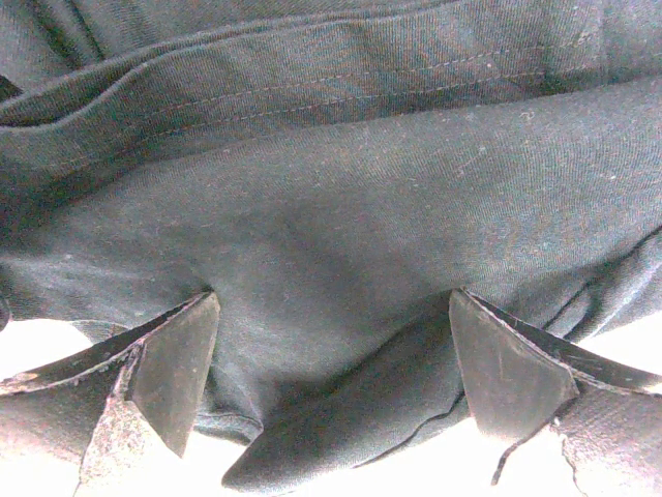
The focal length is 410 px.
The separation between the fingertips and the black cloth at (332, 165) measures five centimetres.
